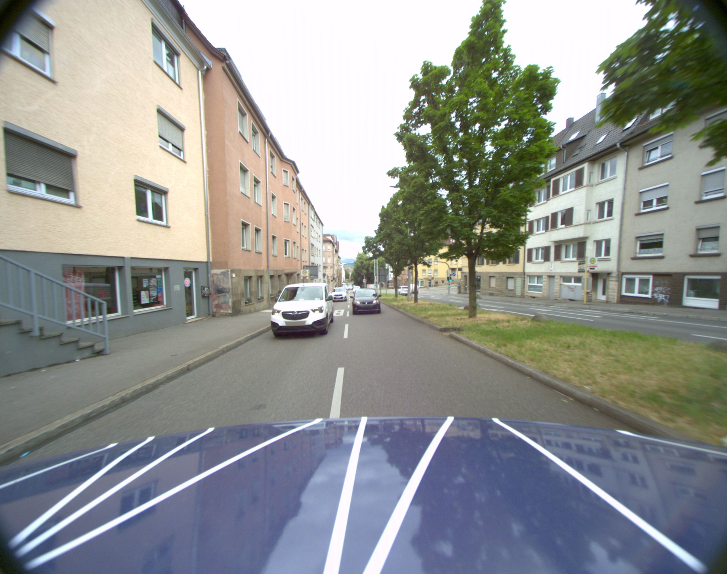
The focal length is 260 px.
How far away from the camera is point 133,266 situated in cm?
797

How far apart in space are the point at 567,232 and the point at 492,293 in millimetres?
14255

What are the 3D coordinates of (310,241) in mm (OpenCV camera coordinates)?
(-7488, -6552, 34802)

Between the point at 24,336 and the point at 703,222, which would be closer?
the point at 24,336

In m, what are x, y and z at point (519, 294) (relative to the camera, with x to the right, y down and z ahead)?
(17.79, 0.51, 29.49)

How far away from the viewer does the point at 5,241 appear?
5126 millimetres

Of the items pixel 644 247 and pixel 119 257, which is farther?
pixel 644 247

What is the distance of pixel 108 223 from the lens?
7.19 m

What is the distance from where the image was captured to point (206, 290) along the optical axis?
1135cm

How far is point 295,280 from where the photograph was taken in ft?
83.5

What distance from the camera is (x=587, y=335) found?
6965 millimetres

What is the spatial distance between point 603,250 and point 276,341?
80.3 ft

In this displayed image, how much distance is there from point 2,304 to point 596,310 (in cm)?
2495

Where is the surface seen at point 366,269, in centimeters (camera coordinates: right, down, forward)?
(36, -629, 7789)

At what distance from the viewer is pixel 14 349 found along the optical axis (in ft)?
14.2

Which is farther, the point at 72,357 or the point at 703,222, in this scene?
the point at 703,222

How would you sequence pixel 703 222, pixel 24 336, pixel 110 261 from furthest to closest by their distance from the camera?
pixel 703 222 → pixel 110 261 → pixel 24 336

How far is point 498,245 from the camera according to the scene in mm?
8396

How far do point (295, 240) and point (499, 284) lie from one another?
2608 cm

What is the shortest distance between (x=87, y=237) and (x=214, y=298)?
5.62m

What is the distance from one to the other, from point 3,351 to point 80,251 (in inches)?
128

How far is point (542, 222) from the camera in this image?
25.8 m

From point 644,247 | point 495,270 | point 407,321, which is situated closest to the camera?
point 407,321
